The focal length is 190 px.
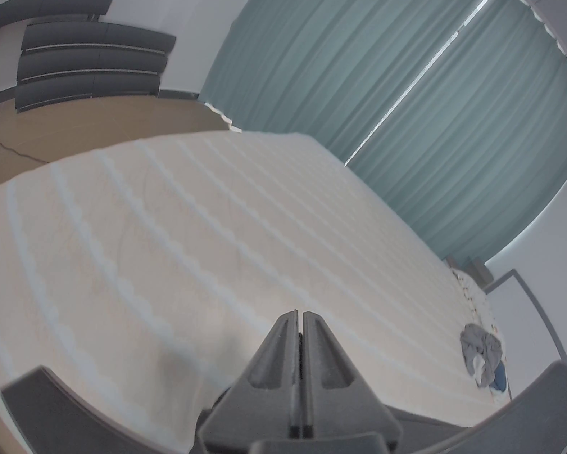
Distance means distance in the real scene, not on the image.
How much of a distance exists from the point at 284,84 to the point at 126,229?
1.65 m

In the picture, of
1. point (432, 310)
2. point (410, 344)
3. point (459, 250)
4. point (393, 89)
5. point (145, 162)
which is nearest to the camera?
point (145, 162)

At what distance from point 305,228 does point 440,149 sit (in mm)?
1401

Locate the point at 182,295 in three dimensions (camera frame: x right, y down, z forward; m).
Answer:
(-0.112, 0.075, 0.188)

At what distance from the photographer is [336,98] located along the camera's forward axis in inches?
47.22

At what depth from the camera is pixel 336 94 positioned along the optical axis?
3.903ft

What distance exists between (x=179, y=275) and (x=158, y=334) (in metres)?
0.07

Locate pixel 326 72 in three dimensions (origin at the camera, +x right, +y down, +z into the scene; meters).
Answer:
(0.313, -1.191, 1.142)

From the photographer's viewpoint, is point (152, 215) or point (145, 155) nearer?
point (152, 215)

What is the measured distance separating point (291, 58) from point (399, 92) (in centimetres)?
90.3

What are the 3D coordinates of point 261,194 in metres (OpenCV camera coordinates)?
(-0.049, -0.070, 0.398)

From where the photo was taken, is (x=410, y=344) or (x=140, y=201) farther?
(x=410, y=344)

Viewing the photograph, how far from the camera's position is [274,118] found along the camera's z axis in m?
1.47

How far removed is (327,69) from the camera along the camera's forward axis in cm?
113.0

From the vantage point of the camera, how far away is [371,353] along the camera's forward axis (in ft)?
0.86

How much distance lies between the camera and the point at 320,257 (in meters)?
0.36

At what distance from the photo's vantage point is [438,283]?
2.318 ft

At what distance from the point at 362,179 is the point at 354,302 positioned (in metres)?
1.25

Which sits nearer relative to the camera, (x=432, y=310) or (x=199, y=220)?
(x=199, y=220)

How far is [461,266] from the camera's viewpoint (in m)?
1.28

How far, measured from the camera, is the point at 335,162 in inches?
40.90

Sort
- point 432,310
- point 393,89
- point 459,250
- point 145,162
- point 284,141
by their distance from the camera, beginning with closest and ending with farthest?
point 145,162, point 432,310, point 284,141, point 393,89, point 459,250

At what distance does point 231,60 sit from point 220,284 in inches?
83.25
